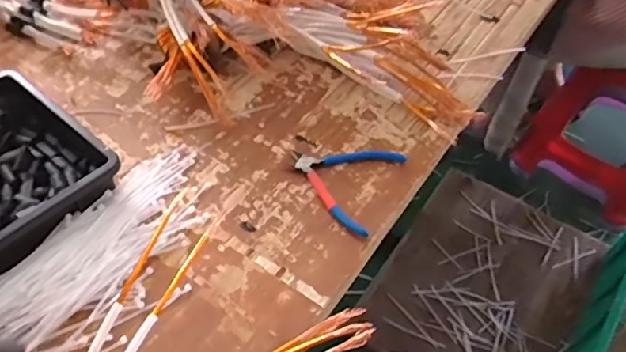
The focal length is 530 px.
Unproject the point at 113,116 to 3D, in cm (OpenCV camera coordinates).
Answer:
(-27.6, -8.2, 73.0)

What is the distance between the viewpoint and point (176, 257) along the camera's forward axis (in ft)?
1.942

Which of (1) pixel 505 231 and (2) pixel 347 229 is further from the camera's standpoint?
(1) pixel 505 231

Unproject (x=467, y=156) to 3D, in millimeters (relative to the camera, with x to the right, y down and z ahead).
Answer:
(475, -61, 1657)

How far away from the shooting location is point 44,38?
2.683ft

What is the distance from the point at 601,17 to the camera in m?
1.204

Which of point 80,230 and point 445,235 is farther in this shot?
point 445,235

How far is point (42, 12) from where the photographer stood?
0.804 m

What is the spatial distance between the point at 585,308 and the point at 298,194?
0.853 m

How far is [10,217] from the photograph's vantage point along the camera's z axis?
0.560 metres

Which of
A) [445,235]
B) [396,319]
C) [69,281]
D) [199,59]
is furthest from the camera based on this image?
[445,235]

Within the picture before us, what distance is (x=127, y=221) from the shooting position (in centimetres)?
59.6

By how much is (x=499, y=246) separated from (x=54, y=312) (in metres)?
1.056

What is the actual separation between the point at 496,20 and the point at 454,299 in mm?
625

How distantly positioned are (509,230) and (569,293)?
8.02 inches

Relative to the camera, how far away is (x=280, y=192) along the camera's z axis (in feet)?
2.150

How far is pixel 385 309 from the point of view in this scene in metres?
1.186

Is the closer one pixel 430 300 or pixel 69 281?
pixel 69 281

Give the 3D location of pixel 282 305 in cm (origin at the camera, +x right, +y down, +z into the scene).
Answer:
(-3.2, 13.6, 55.6)

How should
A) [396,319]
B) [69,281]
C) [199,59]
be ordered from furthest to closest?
[396,319] → [199,59] → [69,281]

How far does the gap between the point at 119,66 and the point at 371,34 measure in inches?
14.92

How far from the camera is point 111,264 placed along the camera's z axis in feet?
1.826

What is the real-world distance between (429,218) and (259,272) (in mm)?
832
